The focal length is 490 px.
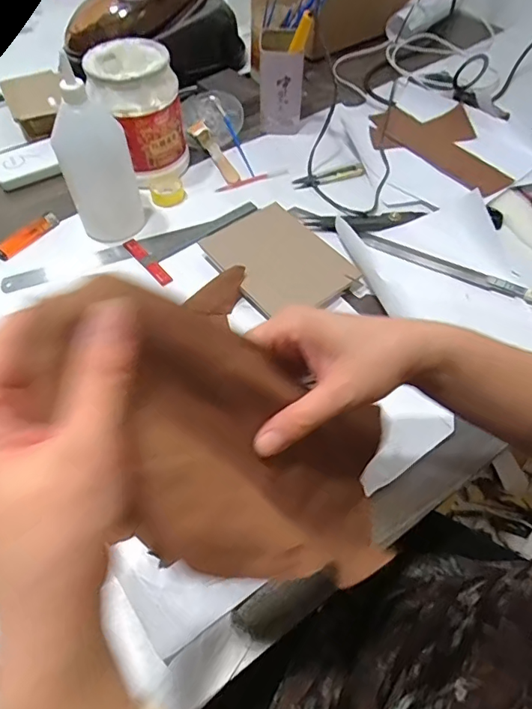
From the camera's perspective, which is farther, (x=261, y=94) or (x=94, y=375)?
(x=261, y=94)

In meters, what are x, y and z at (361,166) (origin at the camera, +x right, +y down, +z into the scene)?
(0.142, -0.278, 0.723)

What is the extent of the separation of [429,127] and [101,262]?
0.58 m

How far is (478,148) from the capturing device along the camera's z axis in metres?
0.82

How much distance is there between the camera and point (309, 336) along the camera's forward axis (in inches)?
11.58

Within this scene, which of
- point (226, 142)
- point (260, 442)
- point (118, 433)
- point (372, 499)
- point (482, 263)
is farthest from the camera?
point (226, 142)

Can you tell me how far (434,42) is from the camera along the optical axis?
109.0 cm

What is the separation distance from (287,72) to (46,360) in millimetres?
660

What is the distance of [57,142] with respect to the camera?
1.744ft

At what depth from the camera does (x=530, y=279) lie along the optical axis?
59.3 centimetres

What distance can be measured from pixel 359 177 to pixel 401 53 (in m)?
0.68

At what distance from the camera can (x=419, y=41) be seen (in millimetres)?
1158

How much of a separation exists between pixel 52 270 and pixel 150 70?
0.894 ft

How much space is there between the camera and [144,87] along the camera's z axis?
60.5 cm

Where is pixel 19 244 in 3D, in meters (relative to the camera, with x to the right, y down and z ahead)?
(-0.312, -0.139, 0.617)

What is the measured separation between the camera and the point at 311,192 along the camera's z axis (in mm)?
694

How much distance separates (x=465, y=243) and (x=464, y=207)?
49mm

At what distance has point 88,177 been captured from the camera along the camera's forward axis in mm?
563

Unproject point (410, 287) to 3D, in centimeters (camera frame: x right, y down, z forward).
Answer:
(18.0, -8.3, 60.5)

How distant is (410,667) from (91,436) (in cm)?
29.2

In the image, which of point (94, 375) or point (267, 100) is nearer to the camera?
point (94, 375)

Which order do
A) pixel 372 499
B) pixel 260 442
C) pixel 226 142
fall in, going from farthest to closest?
pixel 226 142 → pixel 372 499 → pixel 260 442
